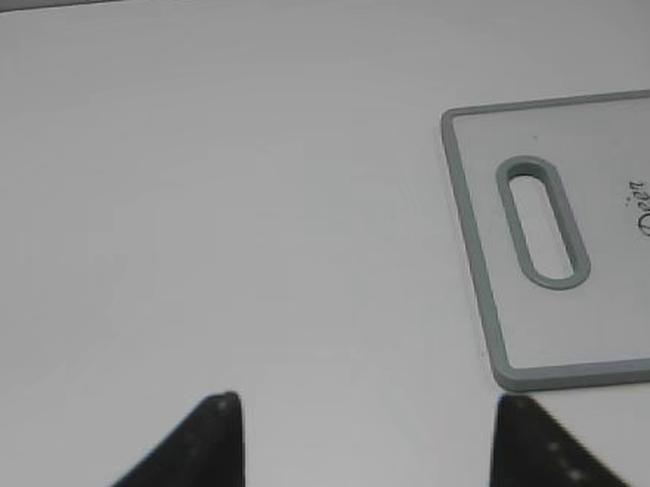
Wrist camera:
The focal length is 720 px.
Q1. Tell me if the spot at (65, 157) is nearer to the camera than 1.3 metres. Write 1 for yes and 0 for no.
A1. 1

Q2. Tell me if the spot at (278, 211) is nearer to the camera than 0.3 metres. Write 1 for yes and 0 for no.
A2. 0

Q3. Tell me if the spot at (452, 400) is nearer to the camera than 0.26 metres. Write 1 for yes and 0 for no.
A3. 0

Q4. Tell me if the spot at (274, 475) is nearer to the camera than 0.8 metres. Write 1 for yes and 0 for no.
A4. 1

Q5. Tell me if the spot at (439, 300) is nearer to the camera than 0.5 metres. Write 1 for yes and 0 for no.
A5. 1

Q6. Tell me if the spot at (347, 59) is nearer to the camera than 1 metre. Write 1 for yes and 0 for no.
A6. 1

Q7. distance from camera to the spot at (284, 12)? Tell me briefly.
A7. The range from the camera to the spot at (284, 12) is 0.636 metres.

